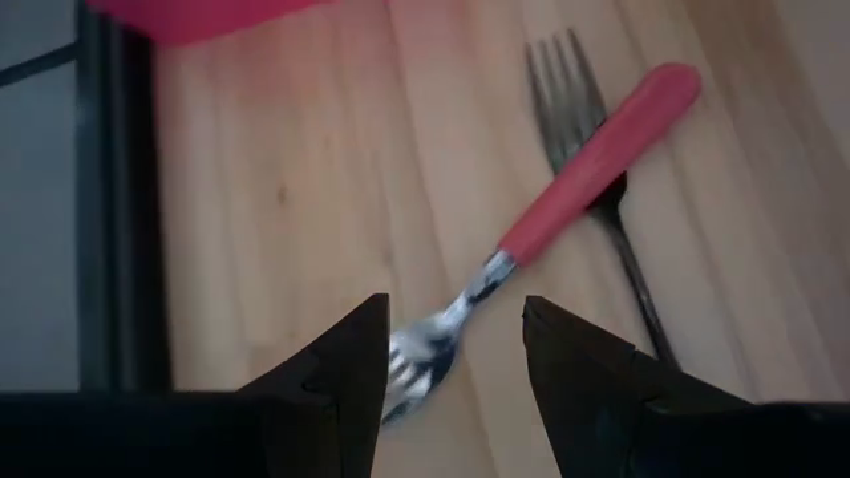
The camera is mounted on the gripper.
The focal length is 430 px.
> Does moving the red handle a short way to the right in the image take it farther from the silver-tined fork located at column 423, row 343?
Yes.
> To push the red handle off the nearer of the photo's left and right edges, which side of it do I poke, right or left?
Left.
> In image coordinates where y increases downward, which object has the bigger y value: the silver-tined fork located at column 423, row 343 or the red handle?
The silver-tined fork.
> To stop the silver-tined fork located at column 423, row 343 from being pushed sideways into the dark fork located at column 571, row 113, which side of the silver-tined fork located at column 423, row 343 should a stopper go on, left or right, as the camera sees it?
Right.
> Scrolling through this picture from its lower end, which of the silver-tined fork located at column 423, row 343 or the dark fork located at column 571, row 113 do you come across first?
The silver-tined fork.
